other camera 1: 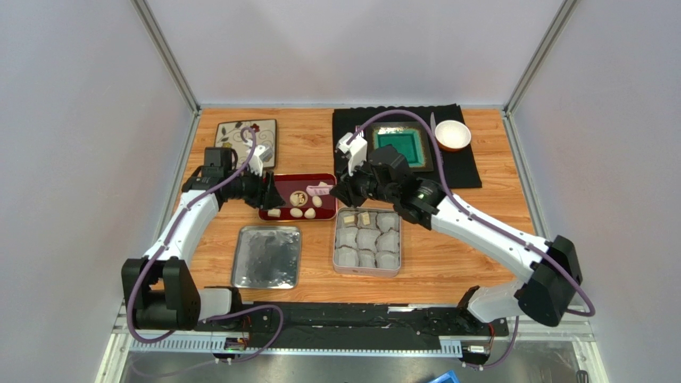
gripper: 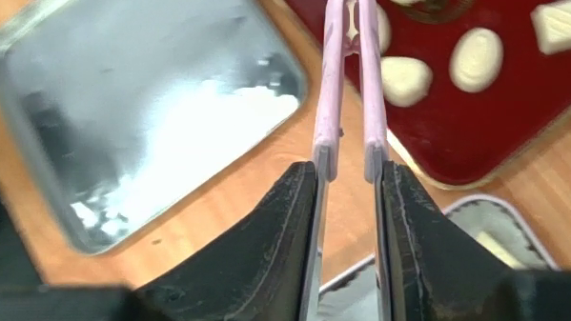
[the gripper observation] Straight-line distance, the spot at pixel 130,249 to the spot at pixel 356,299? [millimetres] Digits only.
154

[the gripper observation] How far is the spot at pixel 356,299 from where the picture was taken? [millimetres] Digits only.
345

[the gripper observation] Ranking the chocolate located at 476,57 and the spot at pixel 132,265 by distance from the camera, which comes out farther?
spot at pixel 132,265

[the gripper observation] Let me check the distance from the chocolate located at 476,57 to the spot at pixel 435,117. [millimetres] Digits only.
43

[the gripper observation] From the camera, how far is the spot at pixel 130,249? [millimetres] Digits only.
410

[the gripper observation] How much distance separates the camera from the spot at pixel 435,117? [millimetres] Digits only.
364

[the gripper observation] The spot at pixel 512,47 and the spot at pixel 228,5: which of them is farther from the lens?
spot at pixel 228,5

